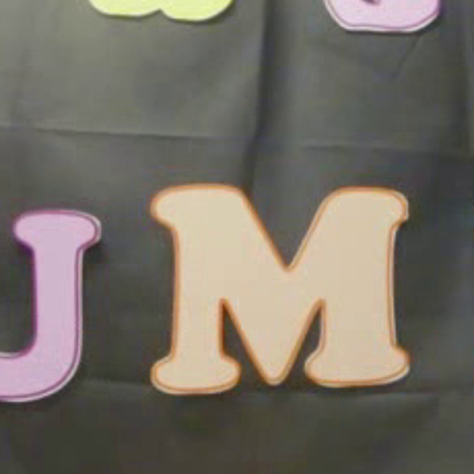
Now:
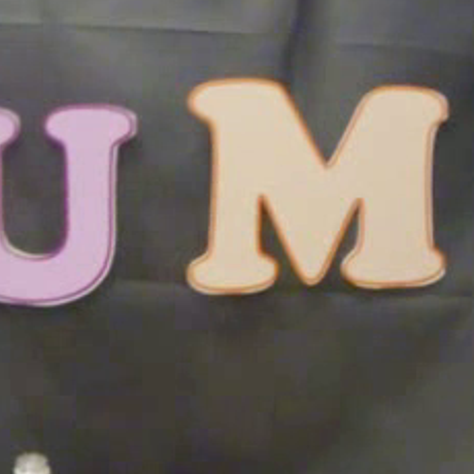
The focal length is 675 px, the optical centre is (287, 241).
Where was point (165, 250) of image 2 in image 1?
[131, 351]
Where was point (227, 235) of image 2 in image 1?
[190, 338]
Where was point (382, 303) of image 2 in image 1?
[347, 400]
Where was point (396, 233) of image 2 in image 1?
[359, 333]
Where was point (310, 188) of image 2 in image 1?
[271, 291]
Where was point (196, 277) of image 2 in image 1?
[161, 377]
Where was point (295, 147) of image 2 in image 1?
[256, 251]
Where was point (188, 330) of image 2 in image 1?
[155, 426]
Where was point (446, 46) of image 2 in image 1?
[407, 144]
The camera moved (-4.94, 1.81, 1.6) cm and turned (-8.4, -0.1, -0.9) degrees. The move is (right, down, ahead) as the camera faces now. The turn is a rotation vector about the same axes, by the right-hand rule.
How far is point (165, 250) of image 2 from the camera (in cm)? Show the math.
Same point in image 1: (131, 351)
Lens distortion: too large to triangulate
Estimated depth ≈ 88.2 cm
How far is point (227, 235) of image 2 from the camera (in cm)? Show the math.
Same point in image 1: (190, 338)
Lens distortion: too large to triangulate
Estimated depth ≈ 88.7 cm
